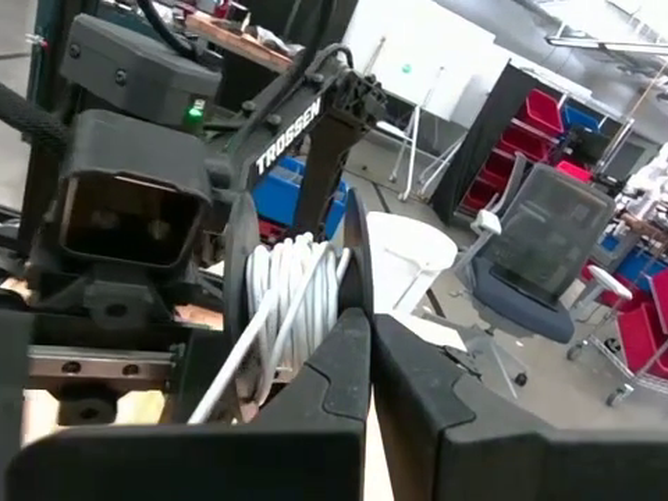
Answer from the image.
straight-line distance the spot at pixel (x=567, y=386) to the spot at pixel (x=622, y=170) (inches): 110.6
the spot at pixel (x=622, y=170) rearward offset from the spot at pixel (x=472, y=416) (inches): 175.5
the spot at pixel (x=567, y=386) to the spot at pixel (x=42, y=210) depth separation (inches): 85.2
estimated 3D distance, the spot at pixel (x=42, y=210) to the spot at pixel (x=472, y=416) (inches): 26.4
